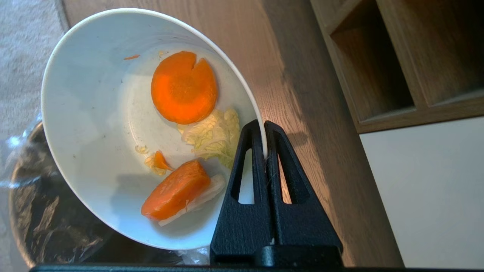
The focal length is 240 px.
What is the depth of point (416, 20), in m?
0.29
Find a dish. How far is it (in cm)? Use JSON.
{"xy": [86, 124], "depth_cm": 14.1}
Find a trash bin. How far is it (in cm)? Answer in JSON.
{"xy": [45, 215], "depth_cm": 20.7}
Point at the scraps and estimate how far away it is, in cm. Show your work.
Pixel: (184, 87)
Endpoints: (174, 53), (193, 122)
Size in pixels = sqrt((193 - 174)^2 + (122 - 53)^2) = 72 px
True size ≈ 4.0 cm
Distance = focal length * true size / size in pixels = 240 * 4.0 / 72 = 13.3 cm
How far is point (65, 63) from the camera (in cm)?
11.6
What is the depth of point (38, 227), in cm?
20.2
